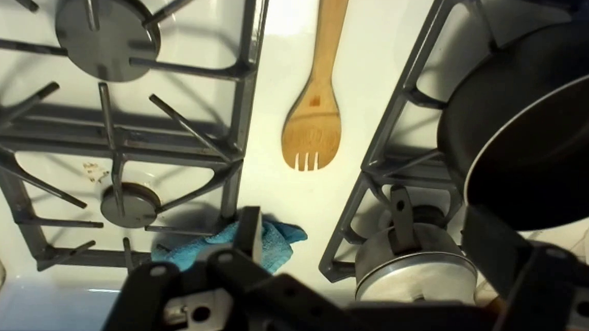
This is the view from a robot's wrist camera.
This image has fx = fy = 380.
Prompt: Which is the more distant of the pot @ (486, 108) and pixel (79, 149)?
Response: pixel (79, 149)

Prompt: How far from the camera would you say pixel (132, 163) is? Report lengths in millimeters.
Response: 429 millimeters

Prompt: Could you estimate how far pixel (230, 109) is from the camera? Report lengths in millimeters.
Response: 386 millimeters

